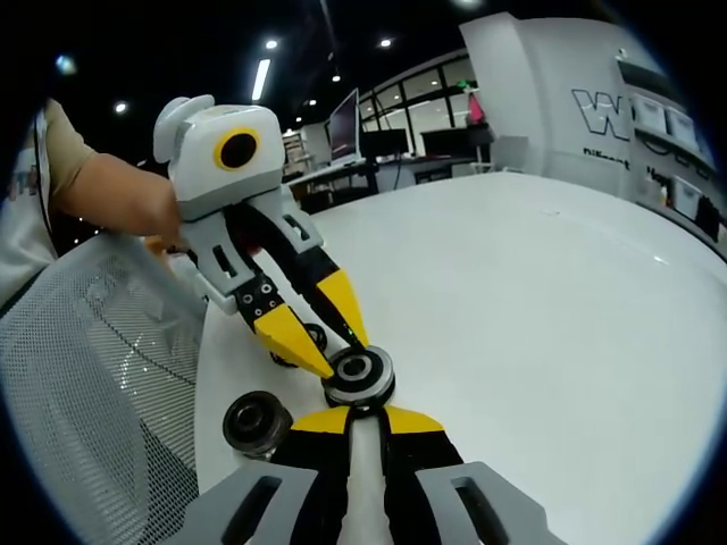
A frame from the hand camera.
what depth is the surface at column 375, row 350 at I'd say 13.6 centimeters.
what depth is the surface at column 489, row 254 at I'd say 24.9 centimeters.
what depth is the surface at column 387, row 95 at I'd say 301.9 centimeters.
what depth is the surface at column 250, row 144 at I'd say 10.5 centimeters.
